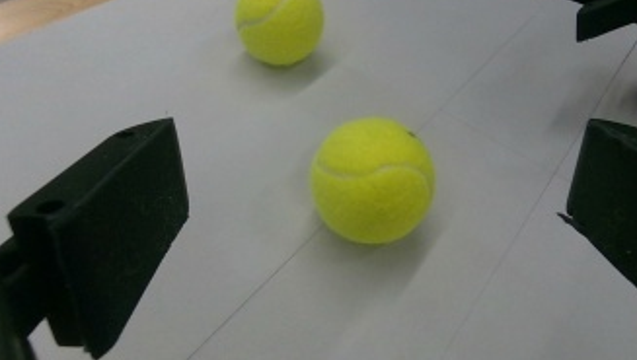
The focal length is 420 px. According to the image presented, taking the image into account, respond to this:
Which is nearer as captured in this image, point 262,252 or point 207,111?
point 262,252

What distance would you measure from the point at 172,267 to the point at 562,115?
296 millimetres

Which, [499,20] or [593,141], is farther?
[499,20]

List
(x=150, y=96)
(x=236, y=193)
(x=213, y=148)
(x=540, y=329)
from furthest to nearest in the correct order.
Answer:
(x=150, y=96), (x=213, y=148), (x=236, y=193), (x=540, y=329)

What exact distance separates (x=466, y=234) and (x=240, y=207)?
133mm

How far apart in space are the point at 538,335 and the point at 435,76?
213 millimetres

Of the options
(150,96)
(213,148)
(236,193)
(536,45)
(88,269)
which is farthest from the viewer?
(536,45)

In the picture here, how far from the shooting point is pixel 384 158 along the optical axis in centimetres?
19.6

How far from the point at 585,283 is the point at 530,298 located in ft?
0.119

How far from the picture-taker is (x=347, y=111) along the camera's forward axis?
30.7 cm

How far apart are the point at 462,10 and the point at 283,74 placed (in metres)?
0.205

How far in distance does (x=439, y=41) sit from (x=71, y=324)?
1.211 feet

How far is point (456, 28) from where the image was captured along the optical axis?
0.387 metres

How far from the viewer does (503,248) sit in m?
0.237

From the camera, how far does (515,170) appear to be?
10.89 inches

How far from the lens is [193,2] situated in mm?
394

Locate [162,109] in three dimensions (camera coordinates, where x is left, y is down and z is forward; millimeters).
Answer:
(108, -49, 301)

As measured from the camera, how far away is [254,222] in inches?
9.58

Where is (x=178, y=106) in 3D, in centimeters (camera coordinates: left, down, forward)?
(9.8, -5.2, 30.3)

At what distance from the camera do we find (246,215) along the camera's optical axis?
0.809 ft

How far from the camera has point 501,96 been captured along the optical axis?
327 millimetres

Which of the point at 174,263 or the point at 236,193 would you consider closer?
the point at 174,263

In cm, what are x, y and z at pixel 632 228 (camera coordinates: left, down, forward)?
(-5.7, 0.9, 7.3)
